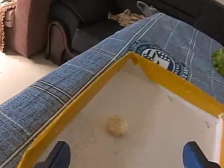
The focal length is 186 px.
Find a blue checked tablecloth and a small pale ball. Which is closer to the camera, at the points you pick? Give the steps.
Blue checked tablecloth: pixel (7, 127), depth ≈ 19.1 cm
Small pale ball: pixel (116, 126), depth ≈ 24.4 cm
Compare the depths: 19.1 < 24.4
Closer to the camera: blue checked tablecloth
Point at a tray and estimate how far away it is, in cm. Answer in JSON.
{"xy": [176, 84], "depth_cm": 34.0}
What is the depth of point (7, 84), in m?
1.111
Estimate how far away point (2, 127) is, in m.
0.187
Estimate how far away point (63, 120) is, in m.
0.205
